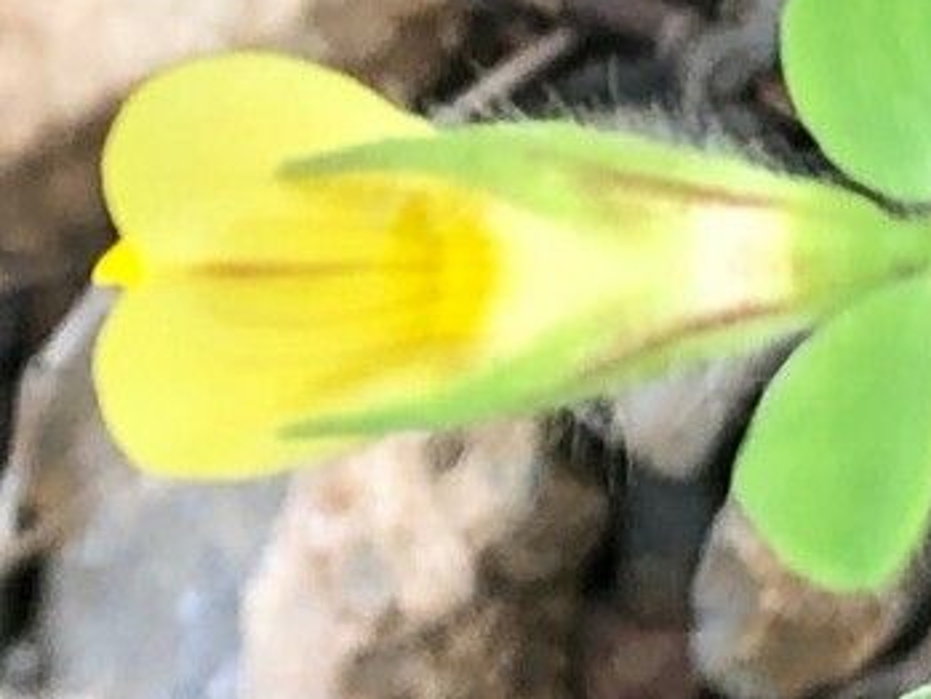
Q1. What is the distance between the surface at <44, 76> and the yellow flower located at <425, 262>, measured point to point, in centimetres?
A1. 4.4

Q2. Using depth, how far is the surface at <484, 257> from the pebble located at <302, 628>, in centimetres?
A2. 3.8

Q3. Estimate how far from the lens the yellow flower is. (in centimetres)
A3. 8.7

Q4. what is distance of the pebble located at <302, 628> to the camera
(in centimetres)
A4. 12.2

Q5. what depth is the surface at <17, 646> at
(in centimetres)
A5. 12.7

Q6. the surface at <44, 76> or the surface at <484, 257> nearer to camera
A6. surface at <484, 257>

Q7. What is the true 3D distance from the surface at <17, 646> to the surface at <910, 257>, in centimetres?
A7. 5.0

Q8. How far from the camera would you say the surface at <910, 257> is, in centimetres?
A8. 8.6

